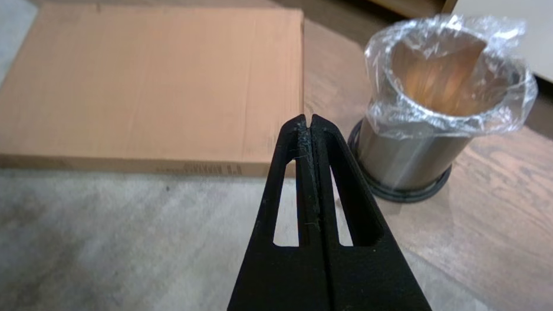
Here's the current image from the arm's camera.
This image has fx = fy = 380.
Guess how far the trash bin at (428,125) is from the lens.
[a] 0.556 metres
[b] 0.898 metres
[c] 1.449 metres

a

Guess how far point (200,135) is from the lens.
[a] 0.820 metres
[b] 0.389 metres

a

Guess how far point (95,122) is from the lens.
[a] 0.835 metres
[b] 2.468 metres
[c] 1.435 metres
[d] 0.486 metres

a

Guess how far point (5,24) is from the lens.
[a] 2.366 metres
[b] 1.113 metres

b

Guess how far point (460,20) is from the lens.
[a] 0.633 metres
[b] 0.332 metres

a

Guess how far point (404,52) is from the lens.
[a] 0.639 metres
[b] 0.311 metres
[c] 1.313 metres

a

